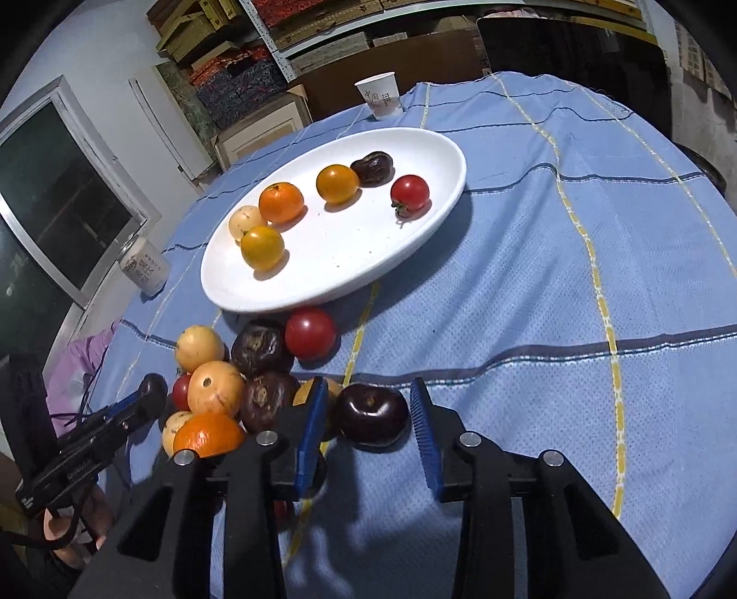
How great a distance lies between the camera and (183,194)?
48.02 inches

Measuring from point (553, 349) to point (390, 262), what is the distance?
0.102 metres

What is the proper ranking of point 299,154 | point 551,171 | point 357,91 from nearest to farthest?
point 551,171, point 299,154, point 357,91

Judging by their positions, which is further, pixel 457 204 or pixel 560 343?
pixel 457 204

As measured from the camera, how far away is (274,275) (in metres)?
0.228

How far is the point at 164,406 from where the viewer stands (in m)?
0.176

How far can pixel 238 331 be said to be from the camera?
0.217m

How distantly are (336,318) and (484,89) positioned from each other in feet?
1.710

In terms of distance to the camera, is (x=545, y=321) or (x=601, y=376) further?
(x=545, y=321)

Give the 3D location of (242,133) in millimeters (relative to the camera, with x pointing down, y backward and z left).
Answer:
(-987, -1208, 698)

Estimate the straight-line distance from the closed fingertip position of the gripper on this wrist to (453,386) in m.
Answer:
0.039

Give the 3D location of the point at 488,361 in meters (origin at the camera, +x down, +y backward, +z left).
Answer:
(0.023, -0.130, -0.058)

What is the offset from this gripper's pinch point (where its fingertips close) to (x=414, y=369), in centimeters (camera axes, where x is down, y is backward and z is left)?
(-0.8, -1.4, -2.2)

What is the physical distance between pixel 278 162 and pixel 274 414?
50.7 cm

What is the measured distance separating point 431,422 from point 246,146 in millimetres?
1670

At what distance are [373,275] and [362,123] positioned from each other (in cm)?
44.5

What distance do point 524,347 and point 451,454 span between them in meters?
0.077

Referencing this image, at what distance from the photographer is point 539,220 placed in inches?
6.51

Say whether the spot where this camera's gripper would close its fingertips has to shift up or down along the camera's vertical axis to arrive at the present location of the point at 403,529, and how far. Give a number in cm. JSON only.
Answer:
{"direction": "down", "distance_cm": 5.8}

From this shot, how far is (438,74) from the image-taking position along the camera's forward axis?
88.6 cm

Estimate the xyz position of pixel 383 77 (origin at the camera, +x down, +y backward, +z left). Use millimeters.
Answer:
(-394, -351, -21)

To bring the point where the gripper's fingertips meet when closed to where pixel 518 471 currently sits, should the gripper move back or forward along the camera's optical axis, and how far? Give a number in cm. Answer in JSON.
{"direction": "back", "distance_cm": 6.4}

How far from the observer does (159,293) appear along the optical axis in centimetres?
34.8

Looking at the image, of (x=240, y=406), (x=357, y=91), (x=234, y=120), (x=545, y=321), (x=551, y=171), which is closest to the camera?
(x=545, y=321)

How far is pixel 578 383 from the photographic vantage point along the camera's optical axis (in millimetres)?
106

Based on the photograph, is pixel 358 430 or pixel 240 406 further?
pixel 240 406

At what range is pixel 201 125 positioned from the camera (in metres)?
1.200
